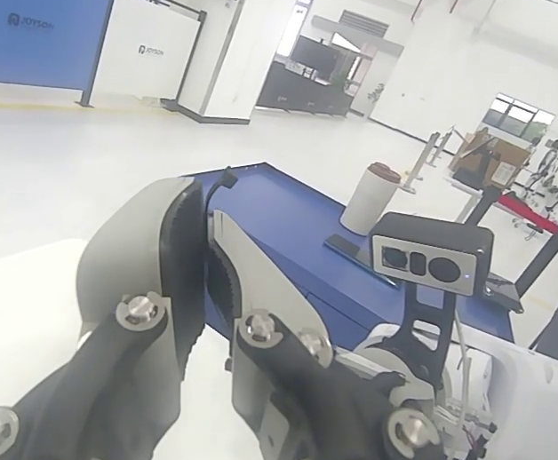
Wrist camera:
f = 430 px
Could you work out the distance between the spot at (371, 1) and the spot at (216, 167) (feet)? Number only.
Answer:
14.4
Where along the depth axis is the spot at (371, 1), counting from the camera (feet)? Number only.
Answer:
20.9
I'd like the distance from the camera to the spot at (108, 35). I need it in feet. Number only.
Answer:
11.4
How far off is the spot at (216, 167) from whoever took this picture (feet)? Number only.
Answer:
11.7
I'd like the distance from the camera to the spot at (274, 259). I need it in feet. Number only.
Answer:
2.4
Distance of the spot at (274, 259) relative to the spot at (147, 1) (feet)? Number only.
Answer:
12.4
